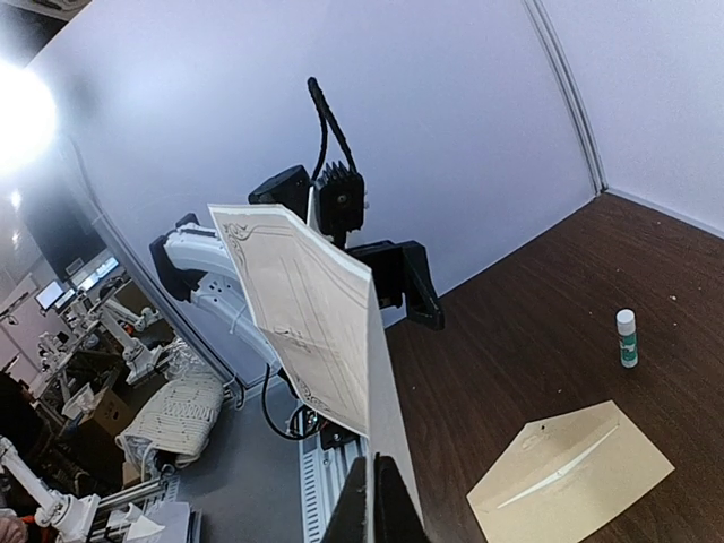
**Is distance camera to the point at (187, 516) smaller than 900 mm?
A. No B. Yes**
B.

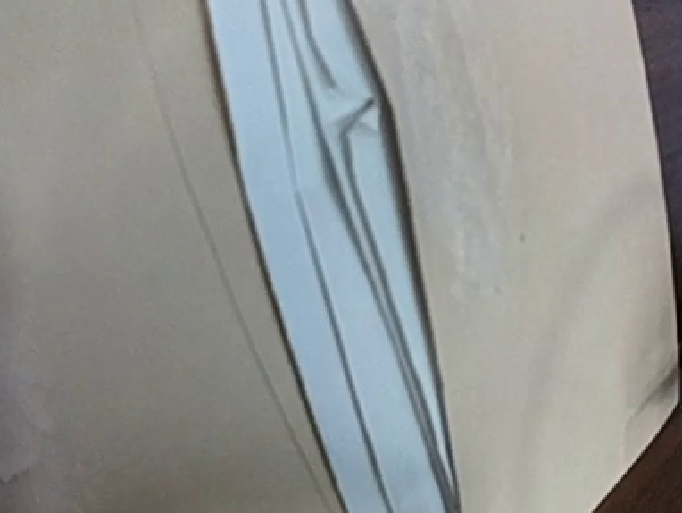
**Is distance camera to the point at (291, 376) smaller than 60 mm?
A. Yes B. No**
B.

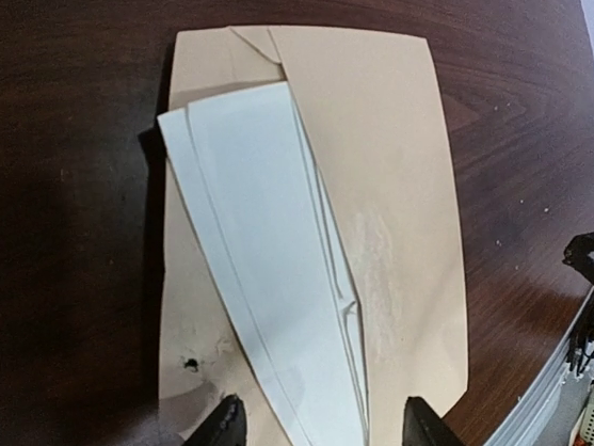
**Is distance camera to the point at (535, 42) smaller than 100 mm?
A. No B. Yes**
A.

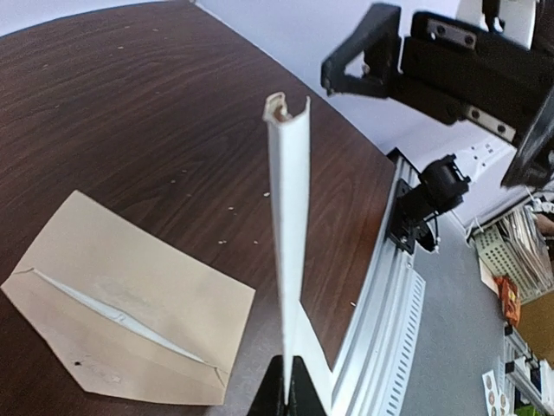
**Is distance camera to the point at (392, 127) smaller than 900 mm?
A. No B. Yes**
B.

